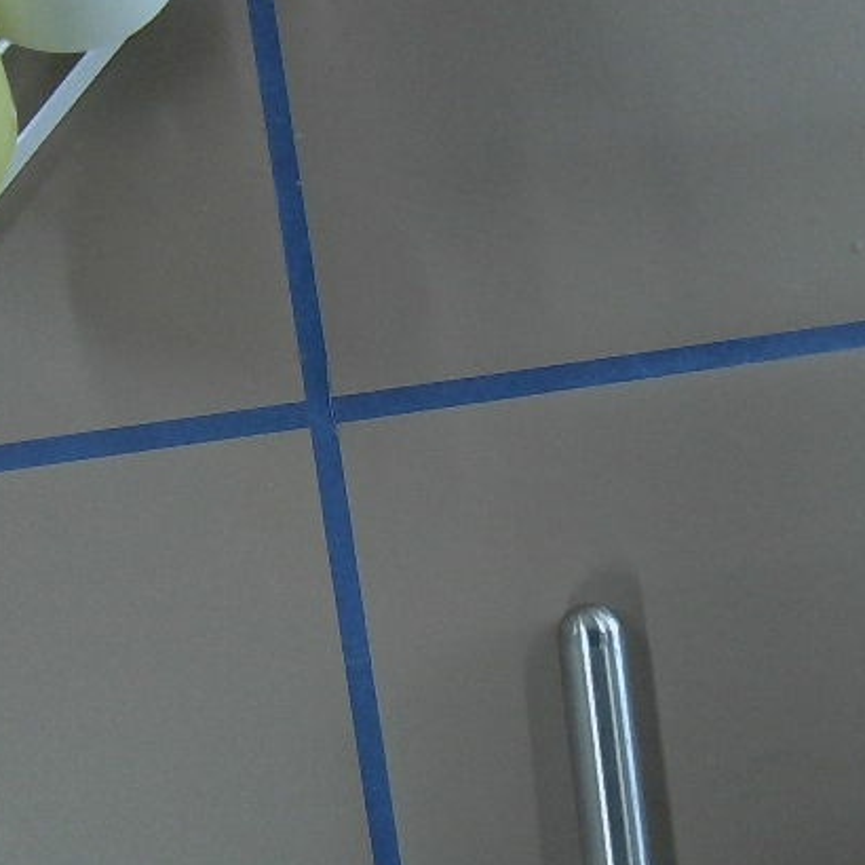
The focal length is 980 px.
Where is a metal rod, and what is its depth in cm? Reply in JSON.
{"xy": [604, 739], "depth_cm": 35.4}
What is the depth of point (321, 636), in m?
0.361
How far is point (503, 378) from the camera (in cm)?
36.1
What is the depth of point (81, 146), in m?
0.353
